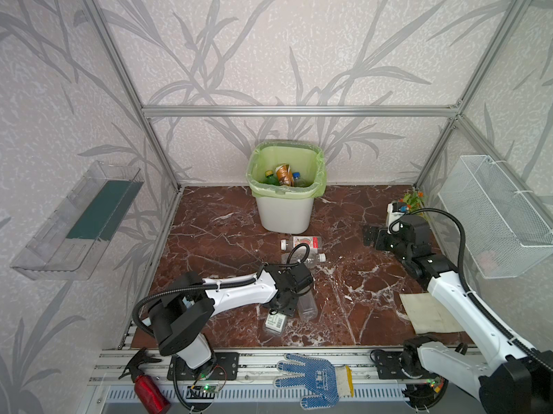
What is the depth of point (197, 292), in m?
0.49
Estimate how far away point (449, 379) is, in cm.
55.5
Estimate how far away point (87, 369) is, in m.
0.74
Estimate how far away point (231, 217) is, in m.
1.12
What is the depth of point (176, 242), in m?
1.04
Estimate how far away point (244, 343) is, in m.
0.80
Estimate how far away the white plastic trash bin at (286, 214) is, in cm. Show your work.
True span ≈ 19.7 cm
Edges: (260, 214), (311, 215)
Span in pixels = √((311 - 260)² + (215 - 214)²) = 51 px
Focal length ≈ 250 px
Depth = focal length × true span / span in pixels = 250 × 19.7 / 51 = 96.6 cm
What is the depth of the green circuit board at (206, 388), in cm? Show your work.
True span ≈ 7.6 cm
Edges: (193, 388), (219, 388)
Span in pixels = 219 - 193 = 26 px
Depth = focal length × true span / span in pixels = 250 × 7.6 / 26 = 73.1 cm
